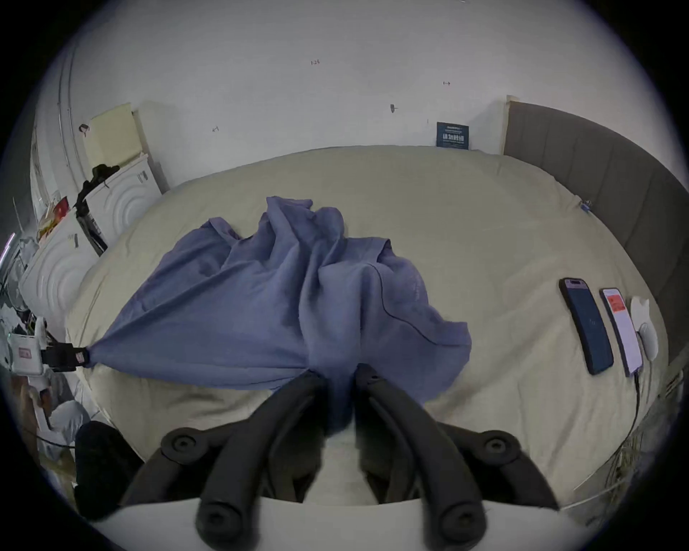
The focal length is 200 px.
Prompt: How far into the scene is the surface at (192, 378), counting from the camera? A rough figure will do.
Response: The depth is 16 cm.

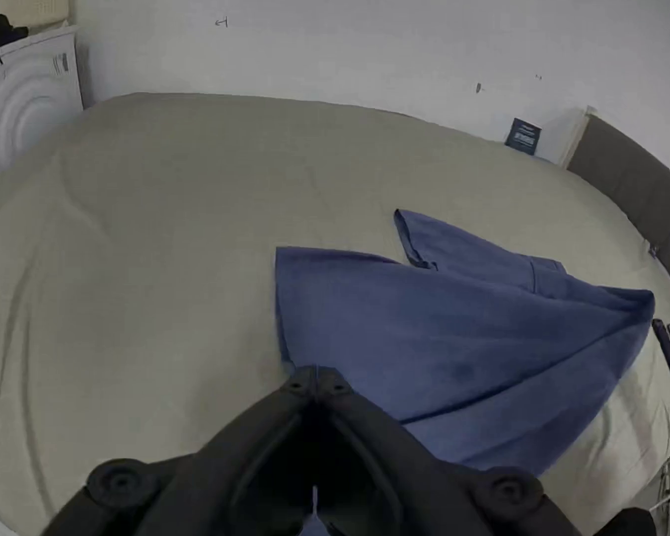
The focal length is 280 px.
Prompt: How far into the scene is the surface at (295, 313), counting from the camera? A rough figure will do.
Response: The depth is 25 cm.

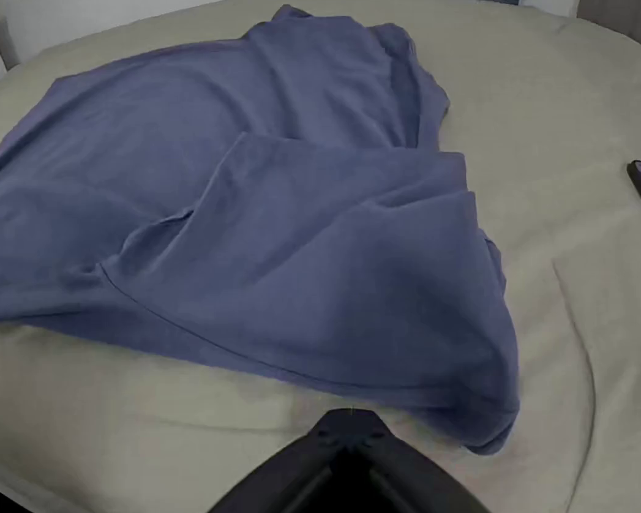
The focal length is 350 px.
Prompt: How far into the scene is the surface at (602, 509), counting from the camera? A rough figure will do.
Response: The depth is 10 cm.

